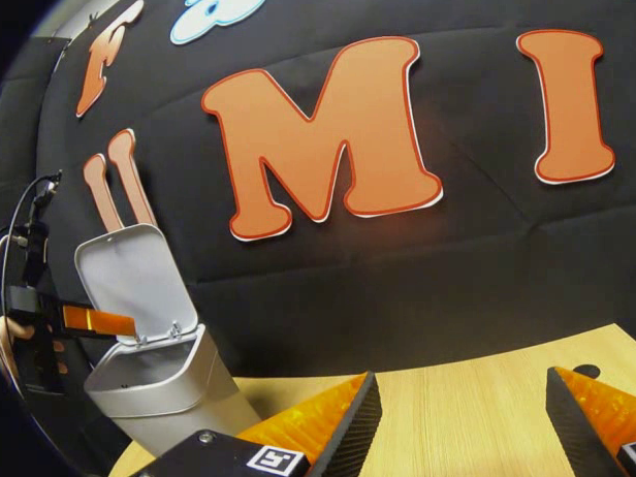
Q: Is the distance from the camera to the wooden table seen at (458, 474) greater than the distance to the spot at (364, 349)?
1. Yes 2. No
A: 2. No
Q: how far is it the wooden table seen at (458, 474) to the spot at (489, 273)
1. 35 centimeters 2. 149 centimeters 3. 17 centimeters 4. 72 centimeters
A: 1. 35 centimeters
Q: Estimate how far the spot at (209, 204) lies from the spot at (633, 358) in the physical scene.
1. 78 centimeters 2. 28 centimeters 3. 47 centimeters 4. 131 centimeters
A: 1. 78 centimeters
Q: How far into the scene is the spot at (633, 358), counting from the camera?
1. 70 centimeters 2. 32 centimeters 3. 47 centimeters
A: 2. 32 centimeters
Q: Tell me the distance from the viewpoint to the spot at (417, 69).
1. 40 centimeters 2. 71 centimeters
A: 1. 40 centimeters
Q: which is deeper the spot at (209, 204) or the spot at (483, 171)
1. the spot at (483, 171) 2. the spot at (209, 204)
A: 2. the spot at (209, 204)
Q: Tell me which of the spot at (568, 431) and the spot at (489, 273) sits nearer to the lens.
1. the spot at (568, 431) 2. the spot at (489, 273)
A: 1. the spot at (568, 431)
